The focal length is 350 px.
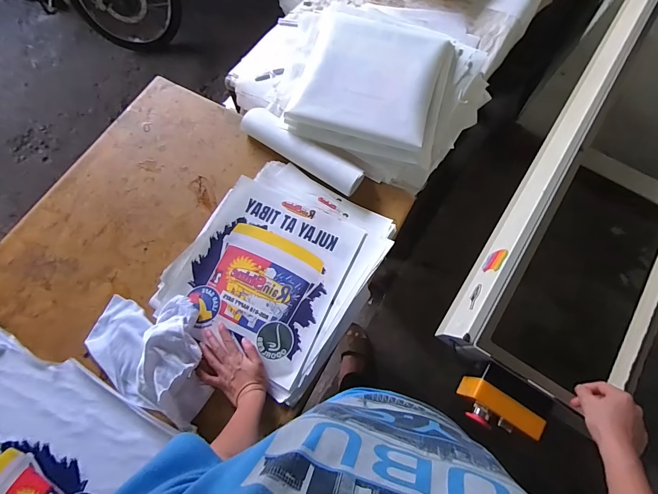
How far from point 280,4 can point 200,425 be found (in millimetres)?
1774

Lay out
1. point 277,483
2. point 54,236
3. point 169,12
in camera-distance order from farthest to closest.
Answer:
point 169,12 → point 54,236 → point 277,483

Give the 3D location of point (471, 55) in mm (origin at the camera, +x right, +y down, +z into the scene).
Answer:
(356, -479, 867)

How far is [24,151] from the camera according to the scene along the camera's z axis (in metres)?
1.772

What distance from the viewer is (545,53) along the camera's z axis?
4.529ft

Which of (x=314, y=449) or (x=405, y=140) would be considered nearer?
(x=314, y=449)

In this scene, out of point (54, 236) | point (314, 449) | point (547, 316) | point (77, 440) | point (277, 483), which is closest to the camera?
point (277, 483)

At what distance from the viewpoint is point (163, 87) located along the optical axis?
35.40 inches

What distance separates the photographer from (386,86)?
0.797 m

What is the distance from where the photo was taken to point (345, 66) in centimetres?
80.6

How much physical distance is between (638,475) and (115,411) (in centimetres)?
81.1

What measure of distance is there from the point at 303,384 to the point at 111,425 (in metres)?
0.364

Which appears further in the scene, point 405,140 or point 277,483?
point 405,140

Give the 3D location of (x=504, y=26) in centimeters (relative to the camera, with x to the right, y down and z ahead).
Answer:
(49.8, -62.4, 98.2)

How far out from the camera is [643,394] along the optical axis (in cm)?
135.1

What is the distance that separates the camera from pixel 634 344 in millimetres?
601

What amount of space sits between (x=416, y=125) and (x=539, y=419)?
23.39 inches

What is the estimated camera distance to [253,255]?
0.738m

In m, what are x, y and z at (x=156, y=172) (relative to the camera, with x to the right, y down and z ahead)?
(-0.404, -0.176, 0.813)

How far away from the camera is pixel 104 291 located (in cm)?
72.6

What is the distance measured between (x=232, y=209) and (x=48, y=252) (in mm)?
403

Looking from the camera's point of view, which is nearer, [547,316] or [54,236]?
[54,236]

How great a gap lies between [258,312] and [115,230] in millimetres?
384
